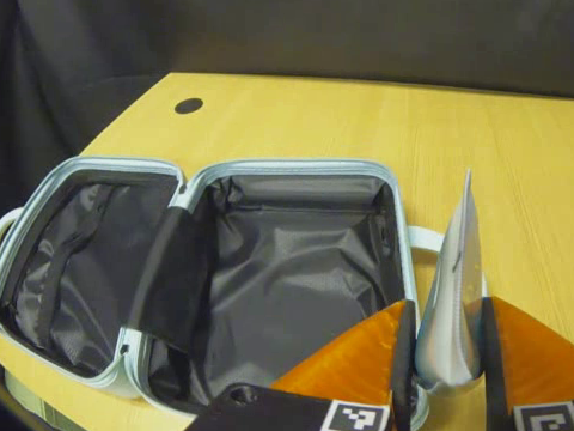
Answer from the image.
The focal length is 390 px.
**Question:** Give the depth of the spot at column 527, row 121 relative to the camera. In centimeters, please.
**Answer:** approx. 50.5 centimeters

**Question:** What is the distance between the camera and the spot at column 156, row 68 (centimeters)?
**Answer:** approx. 76.0 centimeters

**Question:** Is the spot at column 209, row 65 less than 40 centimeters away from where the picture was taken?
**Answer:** nope

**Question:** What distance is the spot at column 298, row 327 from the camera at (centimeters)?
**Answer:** approx. 34.7 centimeters

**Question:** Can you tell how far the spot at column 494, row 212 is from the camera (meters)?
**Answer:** approx. 0.394 meters

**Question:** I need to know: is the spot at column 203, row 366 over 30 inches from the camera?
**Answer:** nope

